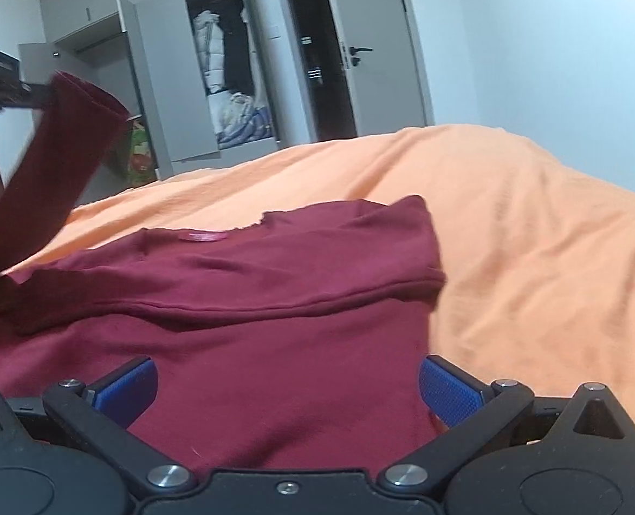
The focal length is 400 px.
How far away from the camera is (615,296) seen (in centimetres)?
19.6

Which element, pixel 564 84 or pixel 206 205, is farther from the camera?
pixel 564 84

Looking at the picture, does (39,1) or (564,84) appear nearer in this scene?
(564,84)

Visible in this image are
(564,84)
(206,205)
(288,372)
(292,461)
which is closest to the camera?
(292,461)

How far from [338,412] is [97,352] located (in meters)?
0.171

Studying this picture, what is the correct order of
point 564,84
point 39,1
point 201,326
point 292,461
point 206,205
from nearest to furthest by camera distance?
1. point 292,461
2. point 201,326
3. point 206,205
4. point 564,84
5. point 39,1

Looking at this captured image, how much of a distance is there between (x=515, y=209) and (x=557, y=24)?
1668 millimetres

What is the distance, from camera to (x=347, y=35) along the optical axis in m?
1.961

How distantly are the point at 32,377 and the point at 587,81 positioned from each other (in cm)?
190.3

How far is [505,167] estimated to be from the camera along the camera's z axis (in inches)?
17.25

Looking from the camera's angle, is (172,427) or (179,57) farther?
(179,57)

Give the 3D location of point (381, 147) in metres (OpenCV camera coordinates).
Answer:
(0.105, -0.177, 0.629)

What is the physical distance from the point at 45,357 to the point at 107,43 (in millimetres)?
3678

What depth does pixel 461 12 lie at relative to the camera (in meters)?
2.239

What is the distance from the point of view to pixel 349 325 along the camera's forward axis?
22.8cm

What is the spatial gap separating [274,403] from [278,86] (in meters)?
2.727

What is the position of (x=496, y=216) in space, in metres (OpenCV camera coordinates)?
(0.160, -0.037, 0.332)

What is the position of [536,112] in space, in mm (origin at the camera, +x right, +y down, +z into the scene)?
(1169, -756, 1791)

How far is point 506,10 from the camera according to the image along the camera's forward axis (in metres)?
1.690

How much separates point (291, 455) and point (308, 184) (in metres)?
0.438

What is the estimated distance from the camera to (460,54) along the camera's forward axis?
7.909ft

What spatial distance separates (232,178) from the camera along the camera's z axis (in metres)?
0.630

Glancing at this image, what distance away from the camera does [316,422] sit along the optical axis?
16.8cm
